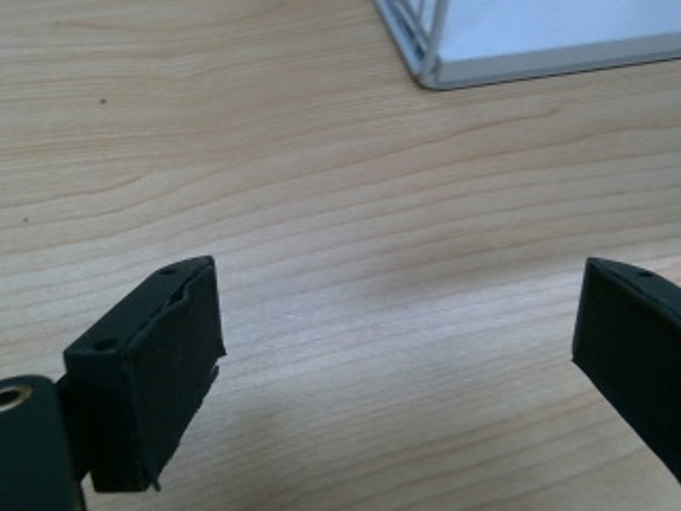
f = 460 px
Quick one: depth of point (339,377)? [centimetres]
It's about 12.4 centimetres away.

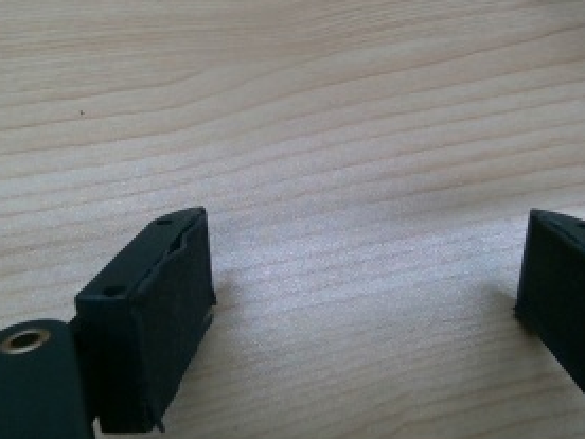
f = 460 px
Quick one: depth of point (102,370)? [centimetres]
It's about 6.5 centimetres away.

